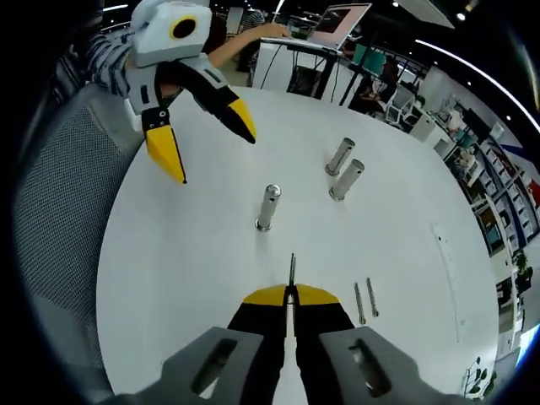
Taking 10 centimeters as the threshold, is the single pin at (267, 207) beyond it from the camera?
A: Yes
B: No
A
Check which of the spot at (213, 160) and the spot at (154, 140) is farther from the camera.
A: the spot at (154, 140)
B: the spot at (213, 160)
B
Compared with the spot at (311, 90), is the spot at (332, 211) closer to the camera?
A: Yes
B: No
A
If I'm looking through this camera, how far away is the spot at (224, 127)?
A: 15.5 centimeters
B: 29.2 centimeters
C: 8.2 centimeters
B
